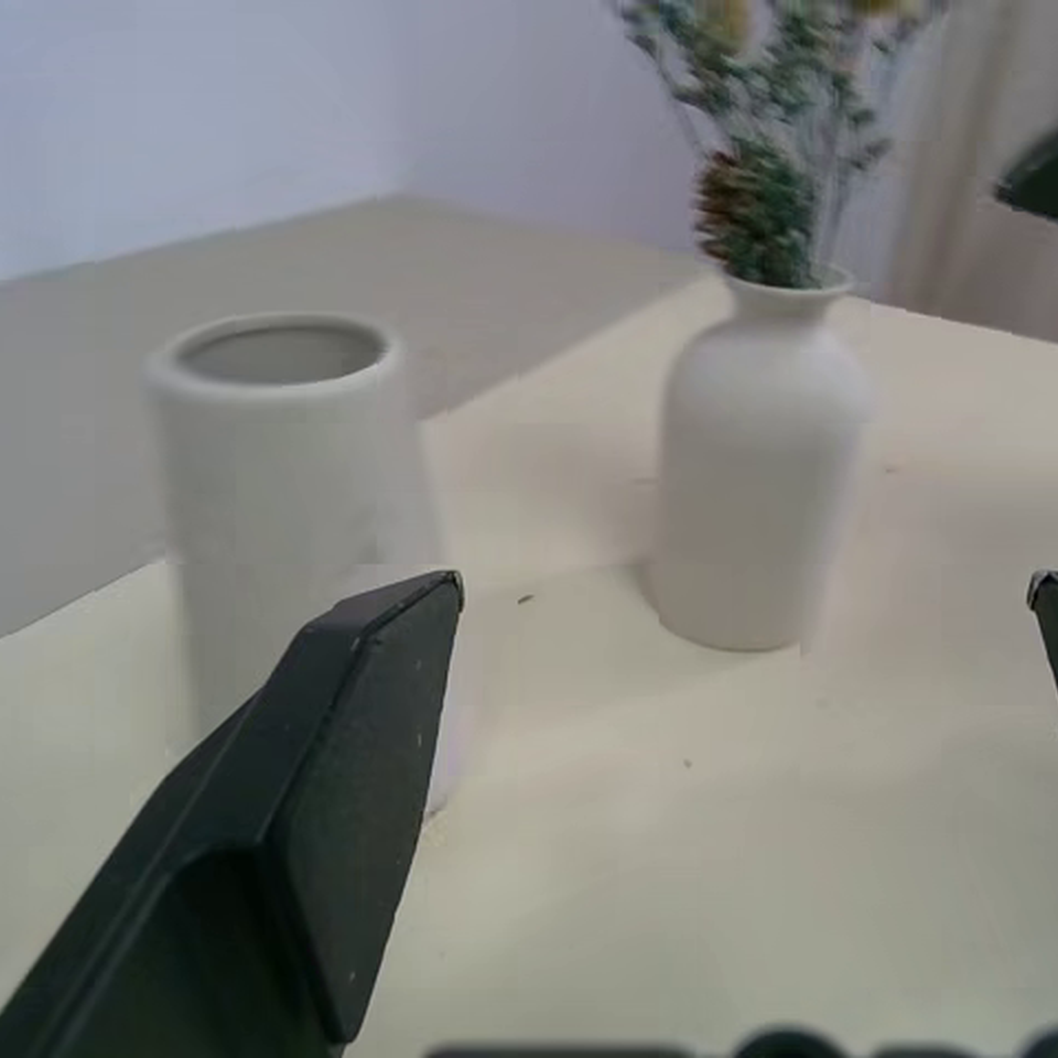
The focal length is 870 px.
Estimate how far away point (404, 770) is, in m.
0.083
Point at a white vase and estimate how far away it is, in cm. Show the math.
Location: (770, 402)
Edge pixels: (662, 450), (853, 468)
Apparent span = sqrt((853 - 662)^2 + (468 - 450)^2) = 192 px
Real span: about 6.8 cm
Distance = focal length * real span / apparent span = 870 * 6.8 / 192 = 30.8 cm
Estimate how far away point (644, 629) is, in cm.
35.3
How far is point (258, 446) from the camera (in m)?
0.187
